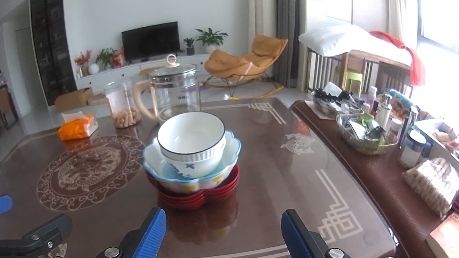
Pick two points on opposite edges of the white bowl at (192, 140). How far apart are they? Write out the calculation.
Real span ≈ 11.0 cm
Edges: (159, 144), (224, 129)
Apparent span = sqrt((224 - 159)^2 + (144 - 129)^2) = 67 px
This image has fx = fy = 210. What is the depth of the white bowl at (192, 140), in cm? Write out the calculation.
Depth = focal length * real span / apparent span = 210 * 11.0 / 67 = 34.5 cm
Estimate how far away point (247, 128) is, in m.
0.606
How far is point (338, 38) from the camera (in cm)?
132.7
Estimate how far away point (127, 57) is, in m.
2.596
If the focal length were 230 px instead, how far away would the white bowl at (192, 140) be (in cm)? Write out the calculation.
Depth = focal length * real span / apparent span = 230 * 11.0 / 67 = 37.8 cm
